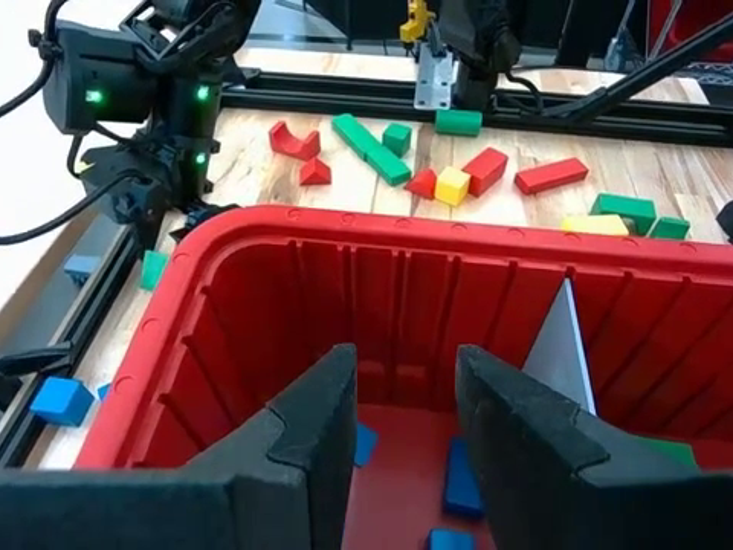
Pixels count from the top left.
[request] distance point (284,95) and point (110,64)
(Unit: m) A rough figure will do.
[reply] 0.38 m.
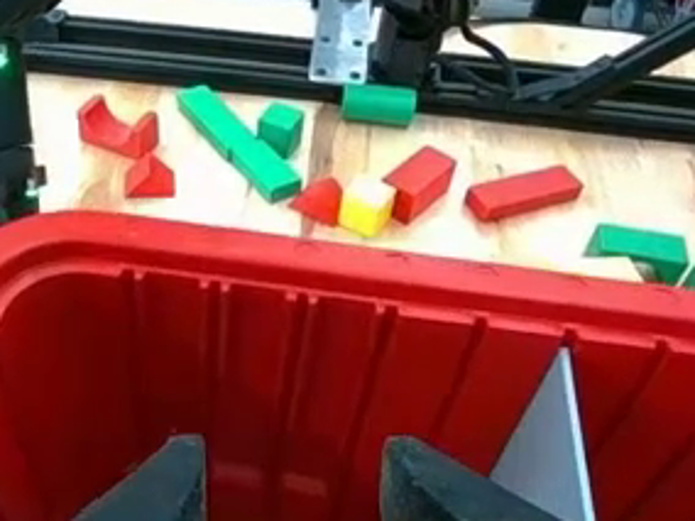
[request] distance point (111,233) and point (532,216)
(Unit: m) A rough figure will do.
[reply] 0.43 m.
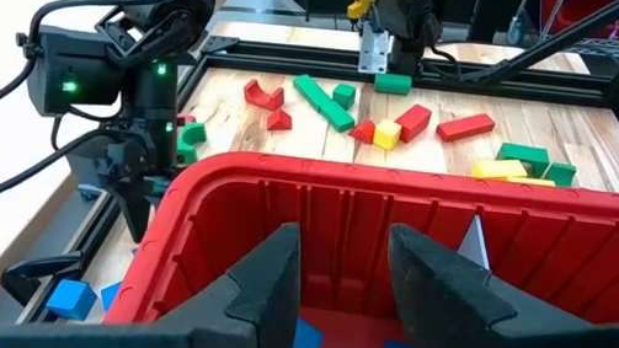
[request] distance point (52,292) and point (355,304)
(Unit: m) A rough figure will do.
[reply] 0.33 m.
